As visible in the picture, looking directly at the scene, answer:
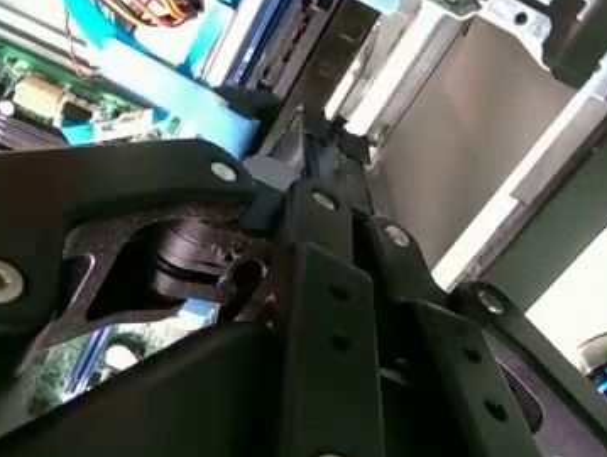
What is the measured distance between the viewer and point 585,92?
0.160 metres

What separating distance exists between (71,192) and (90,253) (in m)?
0.010

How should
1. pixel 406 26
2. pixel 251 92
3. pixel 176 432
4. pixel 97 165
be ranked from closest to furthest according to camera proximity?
pixel 176 432, pixel 97 165, pixel 251 92, pixel 406 26

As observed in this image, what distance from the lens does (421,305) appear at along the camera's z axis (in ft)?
0.342

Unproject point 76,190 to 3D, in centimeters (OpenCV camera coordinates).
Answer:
(-3.0, -0.5, 8.9)

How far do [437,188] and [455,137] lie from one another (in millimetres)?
22

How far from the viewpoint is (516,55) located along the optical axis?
0.807ft

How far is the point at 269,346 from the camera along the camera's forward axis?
0.087 meters

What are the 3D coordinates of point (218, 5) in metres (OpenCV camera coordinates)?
(-0.030, -0.078, 0.231)

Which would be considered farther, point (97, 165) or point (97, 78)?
point (97, 78)

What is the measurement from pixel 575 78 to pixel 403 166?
0.525ft

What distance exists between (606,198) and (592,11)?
0.047 metres

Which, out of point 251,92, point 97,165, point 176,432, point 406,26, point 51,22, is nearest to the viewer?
point 176,432

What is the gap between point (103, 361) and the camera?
427 mm

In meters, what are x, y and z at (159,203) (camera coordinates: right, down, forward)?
(-0.021, -0.004, 0.099)

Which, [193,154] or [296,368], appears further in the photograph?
[193,154]

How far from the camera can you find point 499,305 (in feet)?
0.401

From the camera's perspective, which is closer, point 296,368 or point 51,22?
point 296,368

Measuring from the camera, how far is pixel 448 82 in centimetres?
30.5

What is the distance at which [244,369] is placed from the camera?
0.270ft

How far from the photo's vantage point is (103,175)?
94 millimetres

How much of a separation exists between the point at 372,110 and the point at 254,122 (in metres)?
0.052

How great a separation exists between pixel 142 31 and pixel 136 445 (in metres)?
0.276
